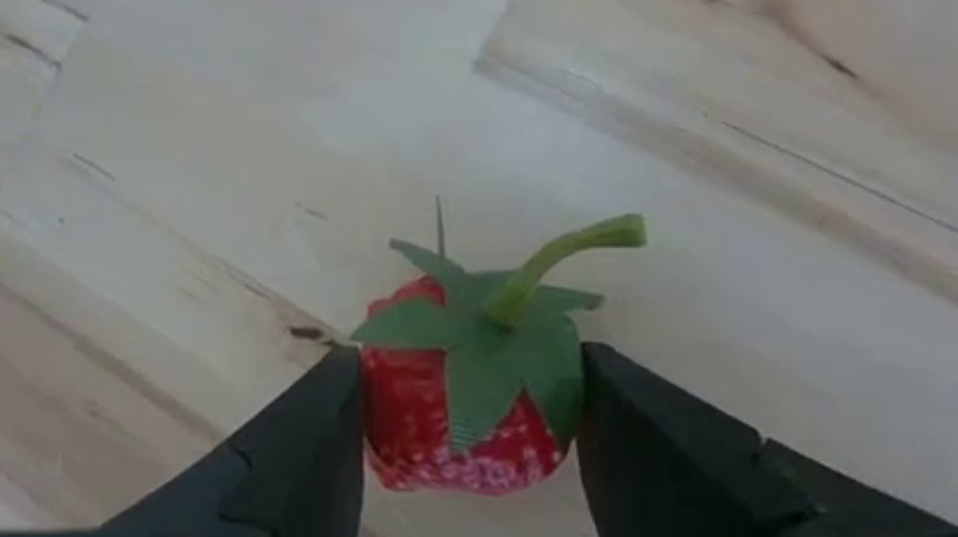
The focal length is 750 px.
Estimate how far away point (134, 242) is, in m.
0.137
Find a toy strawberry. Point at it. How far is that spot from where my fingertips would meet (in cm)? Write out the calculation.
Where the fingertips would meet: pixel (473, 374), depth ≈ 10.9 cm
Toy strawberry: pixel (465, 391), depth ≈ 9.1 cm
Forward = object depth − fingertip depth = 9.1 − 10.9 = -1.8 cm
Right of the fingertips ≈ -0.3 cm
Down from the fingertips ≈ -0.1 cm
Total distance = √(forward² + right² + down²) = √((-1.8)² + (-0.3)² + (-0.1)²) = 1.8 cm
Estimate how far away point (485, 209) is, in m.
0.124
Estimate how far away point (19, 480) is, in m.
0.139
